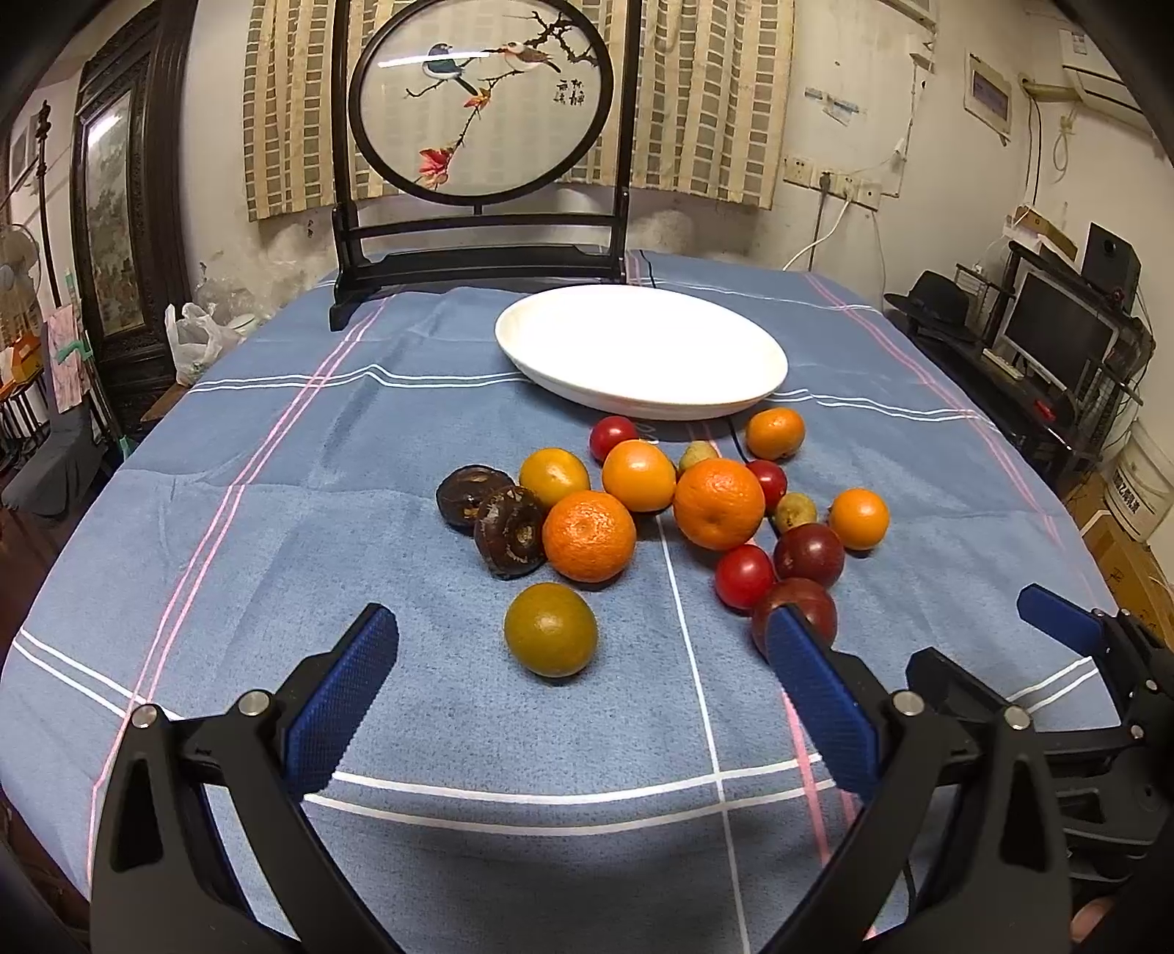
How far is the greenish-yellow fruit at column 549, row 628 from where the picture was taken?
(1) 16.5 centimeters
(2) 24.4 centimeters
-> (1) 16.5 centimeters
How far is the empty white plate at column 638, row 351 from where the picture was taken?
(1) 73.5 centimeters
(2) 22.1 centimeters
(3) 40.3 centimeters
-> (3) 40.3 centimeters
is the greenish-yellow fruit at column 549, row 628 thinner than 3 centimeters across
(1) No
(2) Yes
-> (1) No
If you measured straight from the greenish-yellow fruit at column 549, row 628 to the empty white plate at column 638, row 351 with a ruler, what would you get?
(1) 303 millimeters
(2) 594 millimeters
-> (1) 303 millimeters
